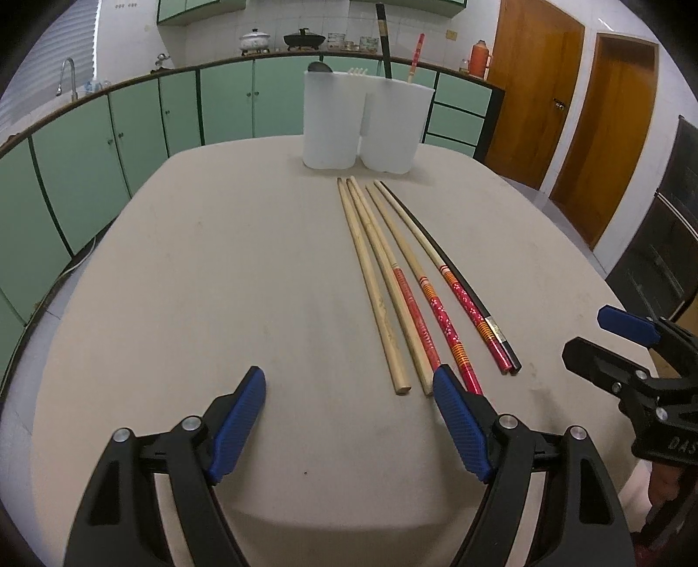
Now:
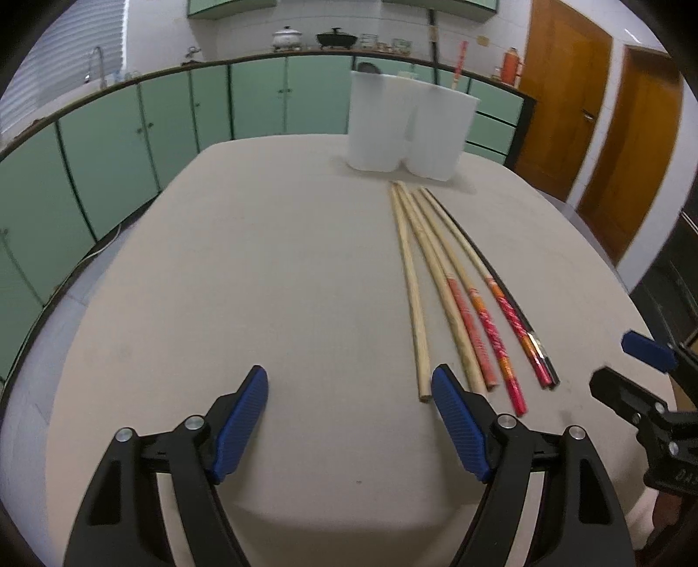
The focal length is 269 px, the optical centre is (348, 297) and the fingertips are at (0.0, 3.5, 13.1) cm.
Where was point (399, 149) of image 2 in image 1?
[355, 145]
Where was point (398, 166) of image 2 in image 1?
[354, 162]
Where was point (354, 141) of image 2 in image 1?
[309, 140]
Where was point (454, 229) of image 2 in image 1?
[408, 220]
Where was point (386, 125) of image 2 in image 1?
[339, 122]
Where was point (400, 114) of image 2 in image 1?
[353, 111]
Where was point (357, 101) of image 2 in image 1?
[310, 99]
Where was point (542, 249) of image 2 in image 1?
[504, 235]
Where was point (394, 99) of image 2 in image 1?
[346, 95]
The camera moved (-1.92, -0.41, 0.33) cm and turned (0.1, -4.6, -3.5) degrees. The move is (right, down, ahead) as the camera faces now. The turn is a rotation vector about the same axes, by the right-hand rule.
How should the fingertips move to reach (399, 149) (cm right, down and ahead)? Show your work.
Match in image 1: (355, 145)
Lens distortion: too large to triangulate
Depth by eye ~ 28.0 cm
Right of the camera ~ 6.0 cm
Down from the camera ~ -17.5 cm
Offset = (right, down, depth) - fingertips = (6.0, -17.5, 28.0) - (0.0, 3.5, 13.1) = (6.0, -21.0, 14.9) cm
Is that point where the fingertips would close? no
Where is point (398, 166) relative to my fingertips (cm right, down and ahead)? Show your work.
Match in image 1: (354, 162)
Lens distortion: too large to triangulate
Depth by eye ~ 30.2 cm
Right of the camera ~ 6.1 cm
Down from the camera ~ -16.3 cm
Offset = (right, down, depth) - fingertips = (6.1, -16.3, 30.2) - (0.0, 3.5, 13.1) = (6.1, -19.8, 17.1) cm
Is that point where the fingertips would close? no
